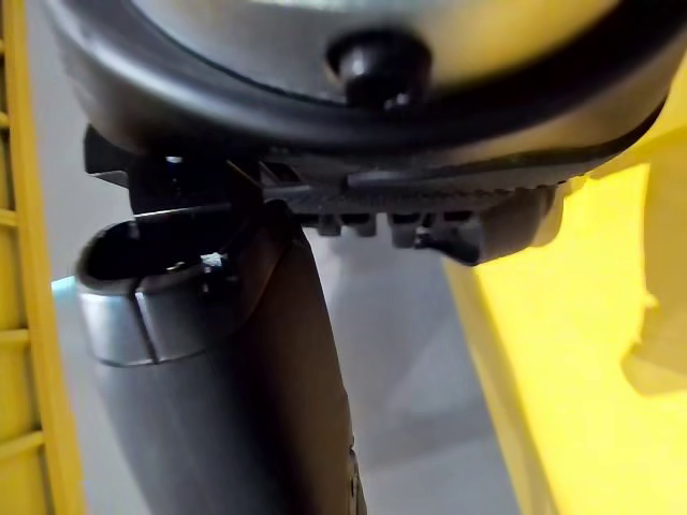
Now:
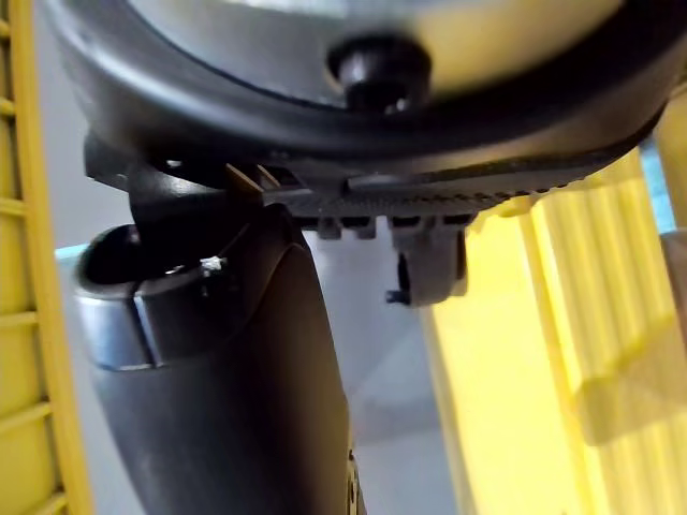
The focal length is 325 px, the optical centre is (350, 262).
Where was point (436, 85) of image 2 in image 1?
moved
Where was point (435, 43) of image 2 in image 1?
moved
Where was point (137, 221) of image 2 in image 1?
on the gripper
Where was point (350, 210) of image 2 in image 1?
on the gripper
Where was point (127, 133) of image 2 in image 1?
on the gripper
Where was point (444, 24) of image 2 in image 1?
moved
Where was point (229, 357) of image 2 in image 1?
on the gripper
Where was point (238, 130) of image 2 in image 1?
moved
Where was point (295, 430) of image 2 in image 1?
on the gripper
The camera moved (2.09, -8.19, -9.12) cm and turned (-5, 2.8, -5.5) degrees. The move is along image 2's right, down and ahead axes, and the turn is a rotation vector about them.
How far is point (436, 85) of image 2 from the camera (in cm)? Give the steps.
In image 1: it moved, so can't triangulate
Depth by eye ≈ 5.5 cm
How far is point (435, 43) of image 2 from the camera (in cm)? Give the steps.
In image 1: it moved, so can't triangulate
Depth by eye ≈ 5.1 cm
